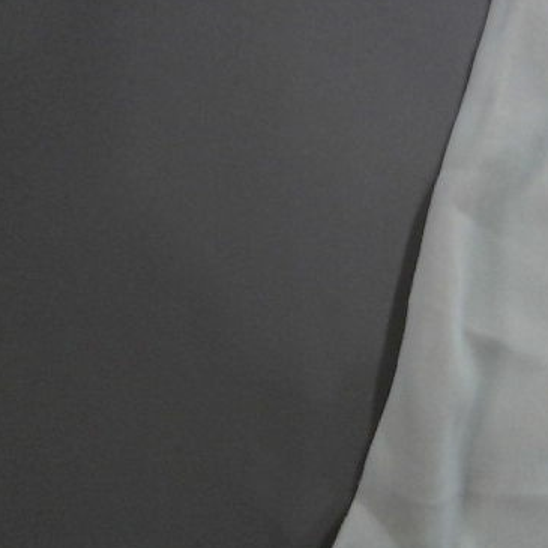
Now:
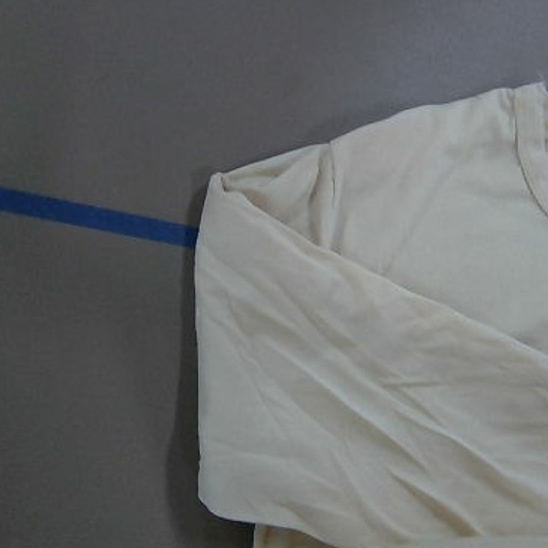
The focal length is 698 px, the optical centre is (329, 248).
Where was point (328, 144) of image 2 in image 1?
out of view
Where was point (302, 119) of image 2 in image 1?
out of view
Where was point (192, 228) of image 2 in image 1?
out of view
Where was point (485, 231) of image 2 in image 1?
out of view
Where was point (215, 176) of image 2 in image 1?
out of view
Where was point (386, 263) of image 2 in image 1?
out of view
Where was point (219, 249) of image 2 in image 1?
out of view
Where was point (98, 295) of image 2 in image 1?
out of view
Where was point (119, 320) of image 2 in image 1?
out of view
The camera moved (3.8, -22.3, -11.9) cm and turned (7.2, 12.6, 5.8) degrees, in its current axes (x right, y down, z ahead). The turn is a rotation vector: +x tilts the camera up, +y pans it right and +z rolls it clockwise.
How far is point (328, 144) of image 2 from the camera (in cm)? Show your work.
Match in image 1: out of view, so can't triangulate
Estimated depth ≈ 34.9 cm
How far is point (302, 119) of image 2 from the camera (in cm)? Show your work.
Match in image 1: out of view, so can't triangulate
Estimated depth ≈ 35.2 cm
